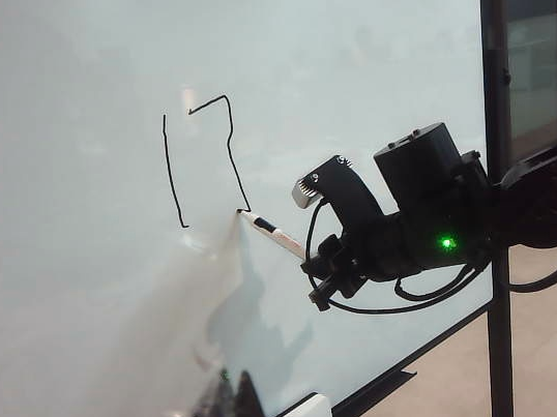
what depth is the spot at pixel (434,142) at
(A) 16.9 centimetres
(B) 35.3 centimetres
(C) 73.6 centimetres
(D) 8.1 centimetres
(B) 35.3 centimetres
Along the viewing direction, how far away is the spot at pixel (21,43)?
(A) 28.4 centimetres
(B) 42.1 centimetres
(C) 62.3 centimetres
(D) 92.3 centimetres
(B) 42.1 centimetres
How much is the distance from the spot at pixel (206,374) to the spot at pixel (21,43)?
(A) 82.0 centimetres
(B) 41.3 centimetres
(B) 41.3 centimetres
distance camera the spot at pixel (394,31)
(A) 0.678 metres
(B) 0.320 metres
(A) 0.678 metres
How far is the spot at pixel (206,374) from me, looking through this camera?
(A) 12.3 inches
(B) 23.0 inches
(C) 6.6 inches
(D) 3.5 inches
(B) 23.0 inches
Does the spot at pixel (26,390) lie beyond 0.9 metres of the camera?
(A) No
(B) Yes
(A) No
